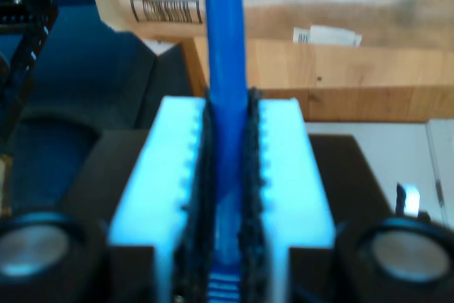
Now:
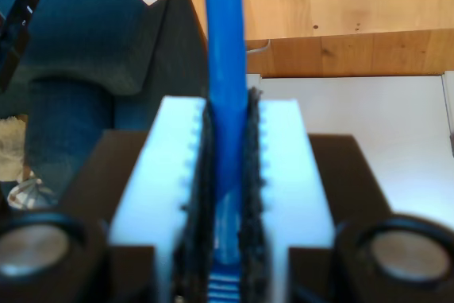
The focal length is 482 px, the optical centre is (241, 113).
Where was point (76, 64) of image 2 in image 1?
[66, 106]
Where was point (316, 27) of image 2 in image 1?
[319, 78]
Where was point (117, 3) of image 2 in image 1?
[112, 45]
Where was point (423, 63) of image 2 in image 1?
[408, 110]
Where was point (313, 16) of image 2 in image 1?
[318, 69]
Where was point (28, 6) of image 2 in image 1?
[32, 52]
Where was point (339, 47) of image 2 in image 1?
[326, 92]
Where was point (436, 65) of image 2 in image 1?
[421, 113]
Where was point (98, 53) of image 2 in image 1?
[90, 95]
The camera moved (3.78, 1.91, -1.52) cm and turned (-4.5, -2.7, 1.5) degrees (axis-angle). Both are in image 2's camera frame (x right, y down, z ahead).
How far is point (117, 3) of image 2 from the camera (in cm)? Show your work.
Same point in image 1: (112, 45)
Lens distortion: small
Corrected for the turn = (112, 45) rotated by (4.5, 2.7, -1.5) degrees = (132, 10)
Shift in x = 132 − 117 = 15 px
Pixels from centre = 132 − 241 = -109 px
Depth = (focal length × move right − pixels from centre × move ahead) ÷ shift = (482 × 3.78 − (-109) × (-1.52)) ÷ 15 = (1821.96 − 165.68) ÷ 15 = 1656.28 ÷ 15 = 110.4 cm
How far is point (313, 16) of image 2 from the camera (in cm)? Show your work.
Same point in image 1: (318, 69)
Lens distortion: small
Corrected for the turn = (318, 69) rotated by (4.5, 2.7, -1.5) degrees = (341, 28)
Shift in x = 341 − 313 = 28 px
Pixels from centre = 341 − 241 = 100 px
Depth = (focal length × move right − pixels from centre × move ahead) ÷ shift = (482 × 3.78 − 100 × (-1.52)) ÷ 28 = (1821.96 − (-152)) ÷ 28 = 1973.96 ÷ 28 = 70.5 cm
